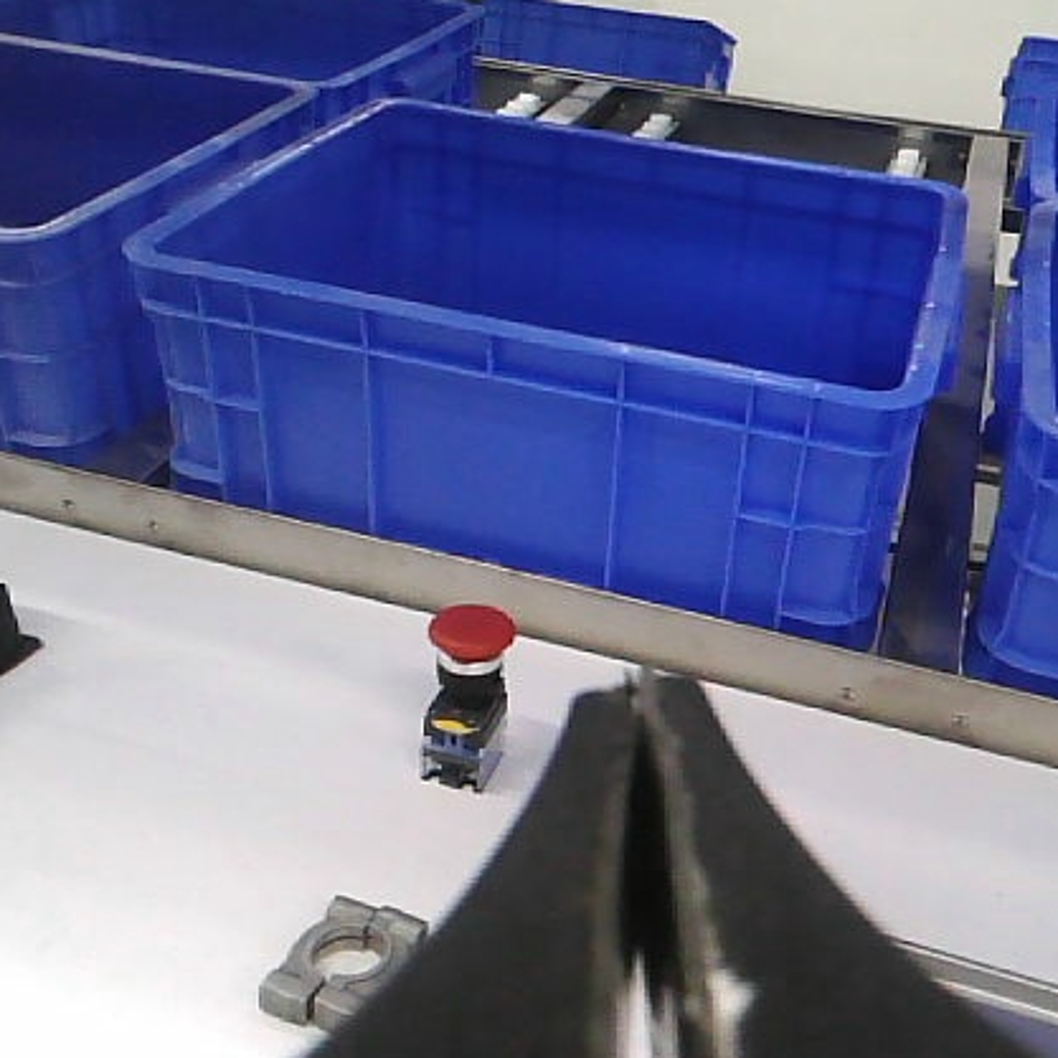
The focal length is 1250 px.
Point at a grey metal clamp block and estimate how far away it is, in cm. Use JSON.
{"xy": [300, 995], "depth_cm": 43.4}
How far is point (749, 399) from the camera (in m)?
0.586
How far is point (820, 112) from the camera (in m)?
1.516
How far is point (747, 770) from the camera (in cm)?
9.4
